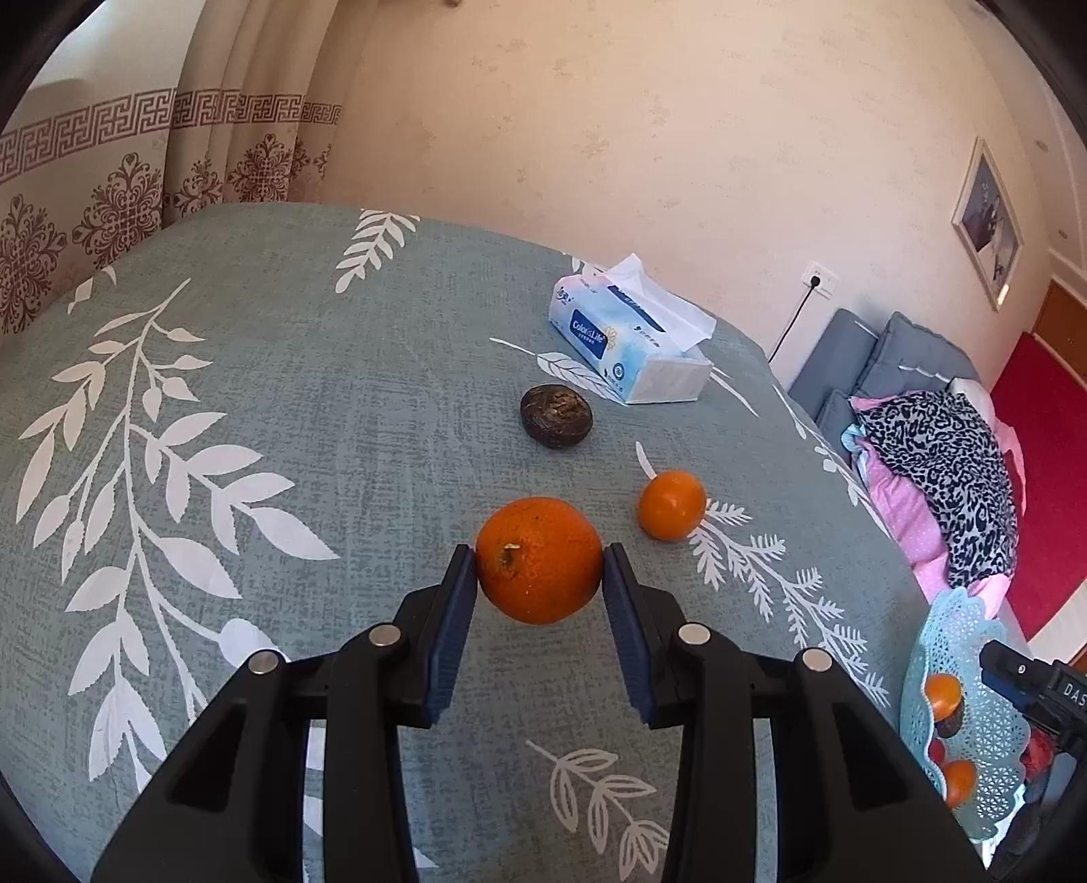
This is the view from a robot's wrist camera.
Which is closer to the camera if you compare the tissue pack and the dark brown round fruit? Answer in a sentence.
Comparing how far the tissue pack and the dark brown round fruit are from the camera, the nearer is the dark brown round fruit.
Find the depth of the table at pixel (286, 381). Answer in a sentence.
Along the camera's viewing axis, the table is 201 mm out.
Determine whether the dark brown round fruit is wider than 30 mm. Answer yes or no.
yes
